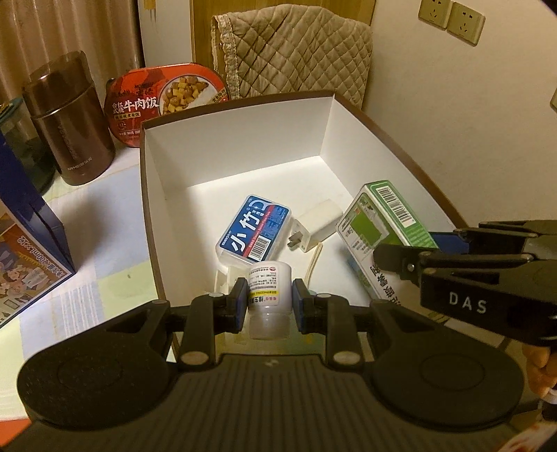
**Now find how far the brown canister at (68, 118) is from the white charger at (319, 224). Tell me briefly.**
Somewhere around 35.9 cm.

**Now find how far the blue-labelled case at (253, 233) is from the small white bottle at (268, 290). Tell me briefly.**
Somewhere around 13.0 cm.

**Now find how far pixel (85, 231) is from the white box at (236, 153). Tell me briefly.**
Somewhere around 23.1 cm.

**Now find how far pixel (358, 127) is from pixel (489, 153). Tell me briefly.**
Somewhere around 45.4 cm.

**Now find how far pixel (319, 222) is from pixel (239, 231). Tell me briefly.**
Somewhere around 8.3 cm.

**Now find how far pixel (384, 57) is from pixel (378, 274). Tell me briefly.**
Somewhere around 67.6 cm.

